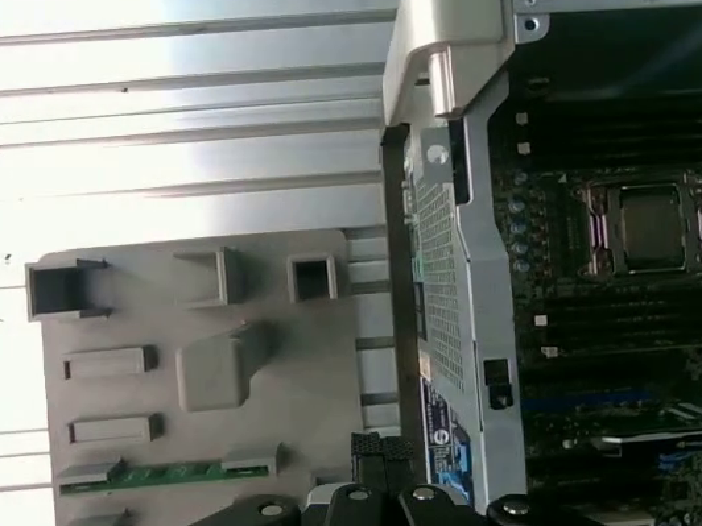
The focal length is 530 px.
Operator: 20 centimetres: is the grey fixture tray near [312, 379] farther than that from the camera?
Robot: yep
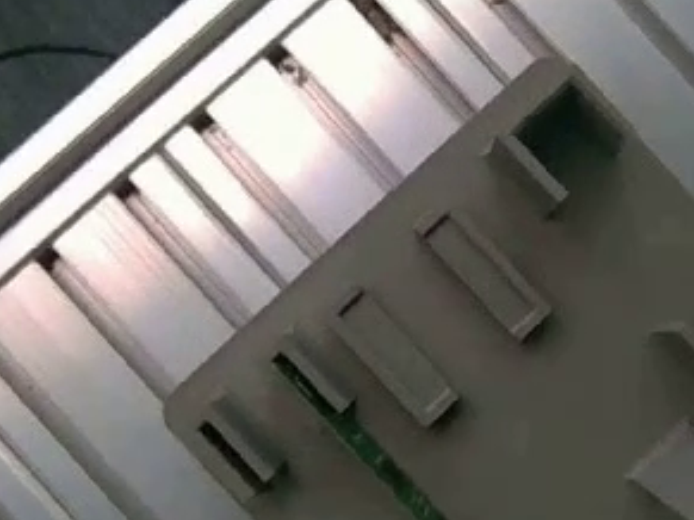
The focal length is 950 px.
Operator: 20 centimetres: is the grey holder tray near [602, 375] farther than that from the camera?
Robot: yep
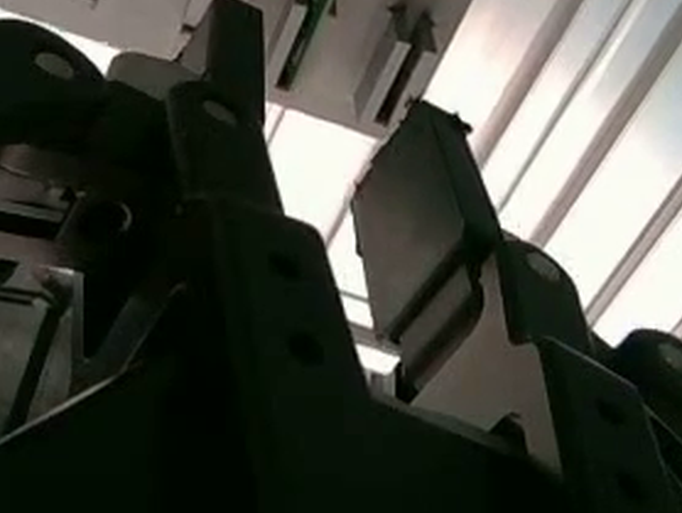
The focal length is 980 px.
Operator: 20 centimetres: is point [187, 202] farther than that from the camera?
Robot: nope
